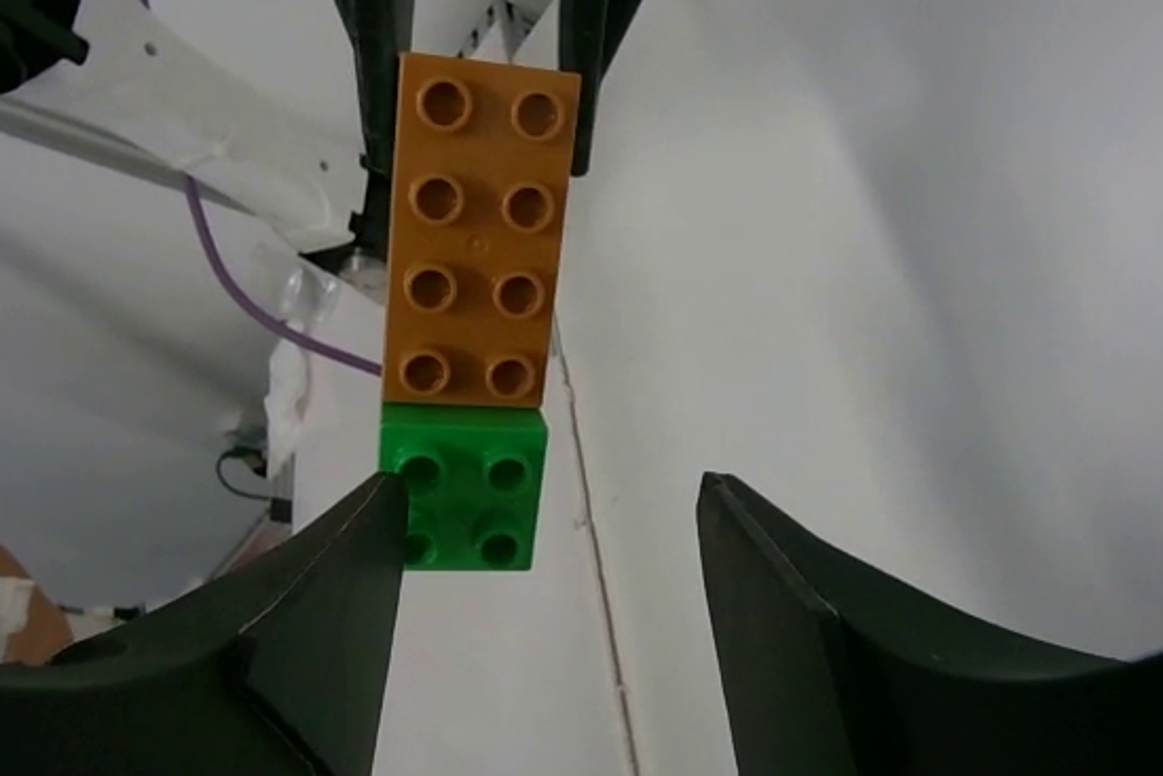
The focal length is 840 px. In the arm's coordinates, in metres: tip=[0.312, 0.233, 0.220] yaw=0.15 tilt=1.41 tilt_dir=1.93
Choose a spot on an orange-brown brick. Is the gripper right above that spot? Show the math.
Orange-brown brick: pixel (483, 127)
Where the gripper would land: (1109, 613)
Gap right in the picture ≈ 0.018 m, ignoring height (the point only appears left of the landing spot because of the viewpoint)
Gap up in the picture ≈ 0.055 m
Picture right, in the arm's axes = (cos(yaw), sin(yaw)) = (cos(0.15), sin(0.15)) = (0.989, 0.149)
Picture up, in the arm's axes = (-sin(yaw), cos(yaw)) = (-0.149, 0.989)
Move = gap right × picture right + gap up × picture up = 0.018 × (0.989, 0.149) + 0.055 × (-0.149, 0.989) = (0.010, 0.057) m
New position = tip + move = (0.312, 0.233) + (0.010, 0.057) = (0.322, 0.290) m
Length of the move = √(0.010² + 0.057²) = 0.058 m
Lined up (within 0.02 m)? 0.058 ≥ 0.02, so no
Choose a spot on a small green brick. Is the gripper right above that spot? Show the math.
Small green brick: pixel (470, 462)
Where the gripper would land: (1109, 613)
Gap right in the picture ≈ -0.010 m
Gap up in the picture ≈ 0.006 m
Picture right, in the arm's axes = (cos(yaw), sin(yaw)) = (cos(0.15), sin(0.15)) = (0.989, 0.149)
Picture up, in the arm's axes = (-sin(yaw), cos(yaw)) = (-0.149, 0.989)
Move = gap right × picture right + gap up × picture up = -0.010 × (0.989, 0.149) + 0.006 × (-0.149, 0.989) = (-0.011, 0.004) m
New position = tip + move = (0.312, 0.233) + (-0.011, 0.004) = (0.301, 0.237) m
Length of the move = √((-0.011)² + 0.004²) = 0.012 m
Lined up (within 0.02 m)? 0.012 < 0.02, so yes
